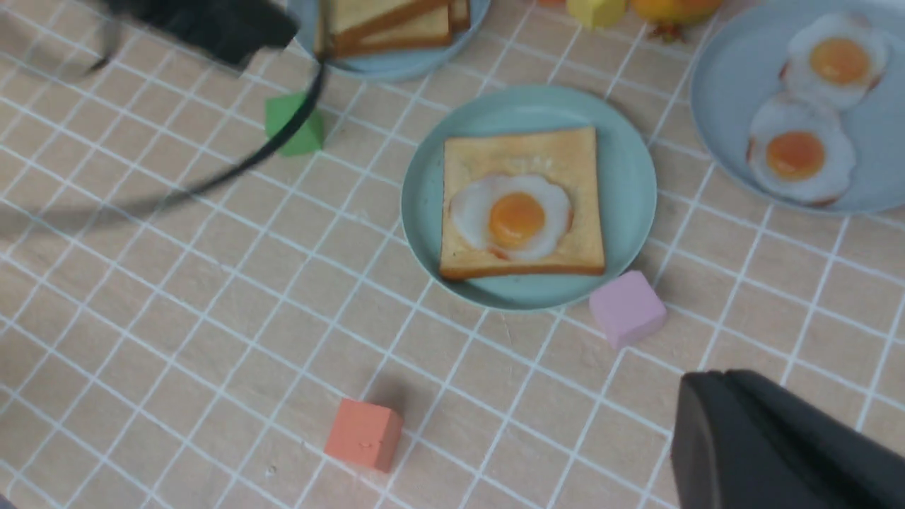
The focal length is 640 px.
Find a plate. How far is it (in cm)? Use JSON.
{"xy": [532, 108], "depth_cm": 51.3}
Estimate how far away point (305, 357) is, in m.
0.466
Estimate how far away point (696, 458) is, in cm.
9.1
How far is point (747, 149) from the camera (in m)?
0.476
